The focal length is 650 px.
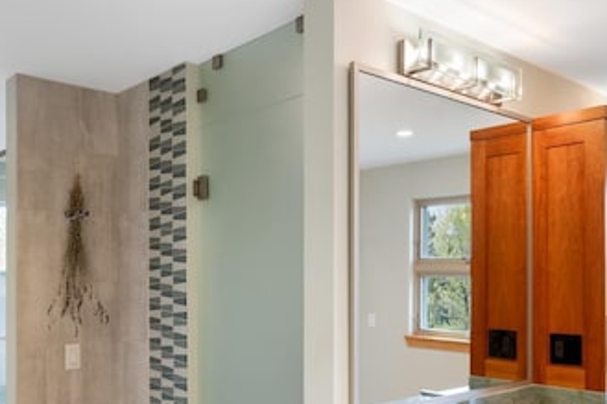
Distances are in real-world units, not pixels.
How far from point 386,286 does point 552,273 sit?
3.16ft

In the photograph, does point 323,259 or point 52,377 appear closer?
point 323,259

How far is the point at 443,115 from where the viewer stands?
2517 millimetres

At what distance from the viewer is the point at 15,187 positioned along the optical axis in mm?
2842

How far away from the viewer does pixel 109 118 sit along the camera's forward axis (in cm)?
321

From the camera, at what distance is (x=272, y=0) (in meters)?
2.23

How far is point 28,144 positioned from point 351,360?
182 centimetres

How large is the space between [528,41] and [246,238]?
134 centimetres

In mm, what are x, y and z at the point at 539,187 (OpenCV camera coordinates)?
(991, -51, 2875)

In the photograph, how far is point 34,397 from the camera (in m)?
2.79

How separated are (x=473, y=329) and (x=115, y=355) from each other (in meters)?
1.71

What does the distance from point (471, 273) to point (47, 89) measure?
2.05 m

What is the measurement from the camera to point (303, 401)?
2177mm

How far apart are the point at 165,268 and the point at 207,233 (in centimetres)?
30

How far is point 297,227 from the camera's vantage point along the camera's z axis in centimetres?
236

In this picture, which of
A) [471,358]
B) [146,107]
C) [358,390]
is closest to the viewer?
[358,390]

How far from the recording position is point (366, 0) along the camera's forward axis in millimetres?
2194

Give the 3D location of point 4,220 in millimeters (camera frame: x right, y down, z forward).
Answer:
(-1472, 89, 3066)

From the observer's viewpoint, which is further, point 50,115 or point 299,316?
point 50,115

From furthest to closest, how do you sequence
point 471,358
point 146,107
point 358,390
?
point 146,107 > point 471,358 > point 358,390

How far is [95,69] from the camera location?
2.86 m

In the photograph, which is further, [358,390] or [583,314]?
[583,314]

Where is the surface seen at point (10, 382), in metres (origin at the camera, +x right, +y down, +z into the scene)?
(-1.35, 0.83, 2.79)
